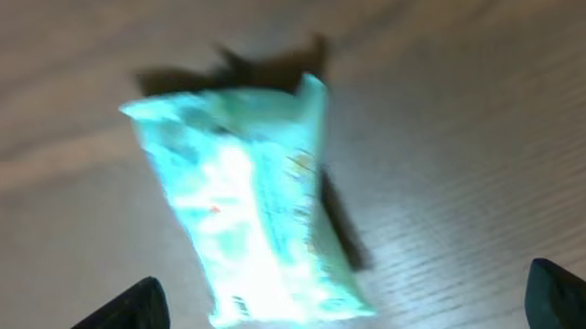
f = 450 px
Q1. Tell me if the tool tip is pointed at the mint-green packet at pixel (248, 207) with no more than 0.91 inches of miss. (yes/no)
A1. no

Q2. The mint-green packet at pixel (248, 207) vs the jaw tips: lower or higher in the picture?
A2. higher

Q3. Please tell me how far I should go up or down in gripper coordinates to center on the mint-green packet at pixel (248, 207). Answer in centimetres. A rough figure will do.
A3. down by 3 centimetres

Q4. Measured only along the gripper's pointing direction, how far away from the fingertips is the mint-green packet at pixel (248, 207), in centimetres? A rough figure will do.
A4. 8 centimetres

